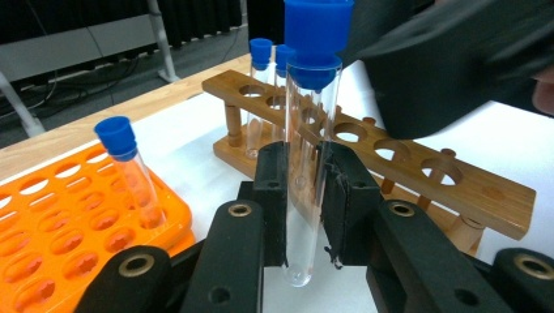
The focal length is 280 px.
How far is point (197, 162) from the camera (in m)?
0.29
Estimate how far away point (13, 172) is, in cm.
31.1
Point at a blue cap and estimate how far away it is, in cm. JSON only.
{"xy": [113, 129], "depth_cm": 13.7}
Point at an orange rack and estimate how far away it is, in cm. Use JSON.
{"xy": [69, 224], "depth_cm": 17.9}
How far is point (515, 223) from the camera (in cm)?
13.5
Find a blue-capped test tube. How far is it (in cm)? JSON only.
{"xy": [316, 18], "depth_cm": 5.4}
